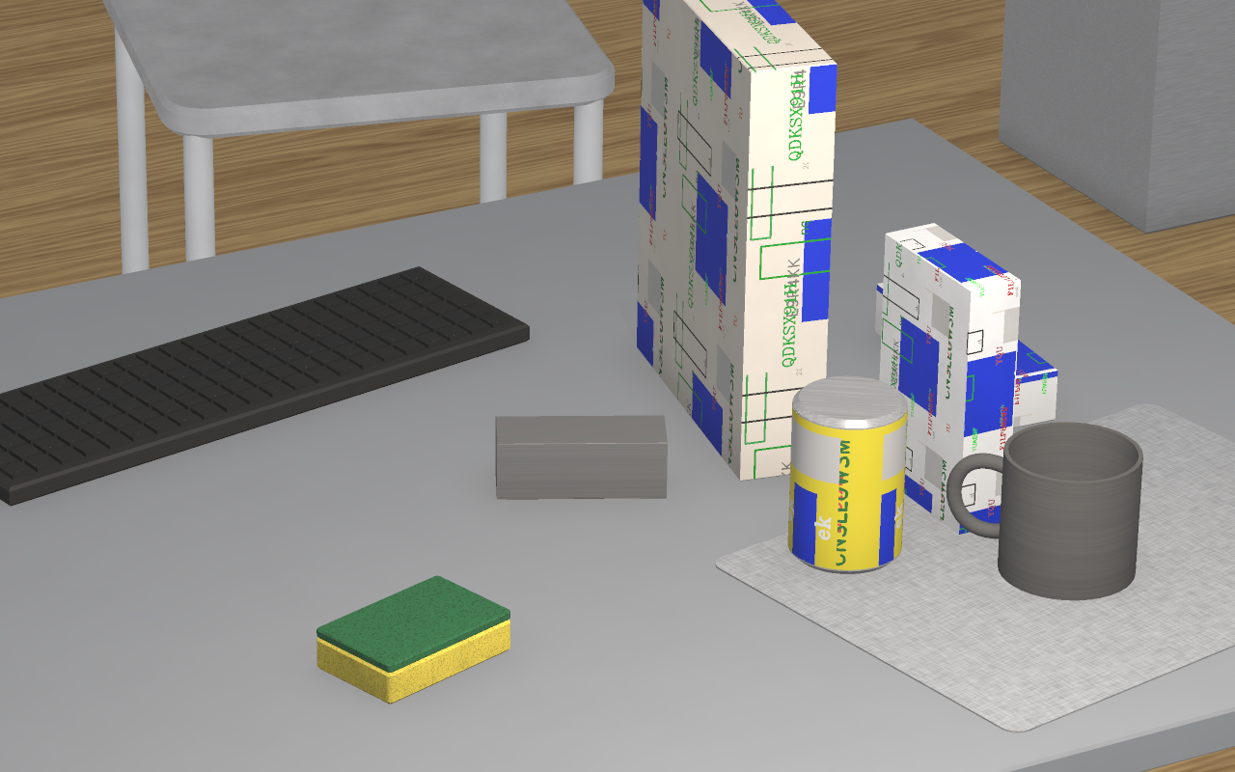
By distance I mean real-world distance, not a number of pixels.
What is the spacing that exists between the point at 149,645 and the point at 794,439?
433 mm

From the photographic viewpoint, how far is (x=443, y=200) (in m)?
5.58

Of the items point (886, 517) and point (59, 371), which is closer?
point (886, 517)

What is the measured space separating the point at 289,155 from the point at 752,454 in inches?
97.42

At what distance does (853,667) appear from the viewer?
120.16 inches

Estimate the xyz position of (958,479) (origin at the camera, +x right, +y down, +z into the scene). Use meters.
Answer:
(0.220, 0.060, 3.164)

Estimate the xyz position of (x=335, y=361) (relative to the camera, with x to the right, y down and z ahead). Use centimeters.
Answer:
(-19.6, -1.7, 341.0)

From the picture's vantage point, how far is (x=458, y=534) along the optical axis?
3.21 meters

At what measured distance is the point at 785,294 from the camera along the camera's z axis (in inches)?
127.41

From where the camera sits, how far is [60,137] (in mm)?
5729

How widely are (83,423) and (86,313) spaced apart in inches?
8.59

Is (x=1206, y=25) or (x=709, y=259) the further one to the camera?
(x=1206, y=25)

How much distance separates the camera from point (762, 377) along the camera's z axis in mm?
3257

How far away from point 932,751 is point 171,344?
73.3 cm

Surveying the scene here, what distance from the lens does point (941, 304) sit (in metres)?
3.18

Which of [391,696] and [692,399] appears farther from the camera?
[692,399]

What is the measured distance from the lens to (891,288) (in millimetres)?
3230
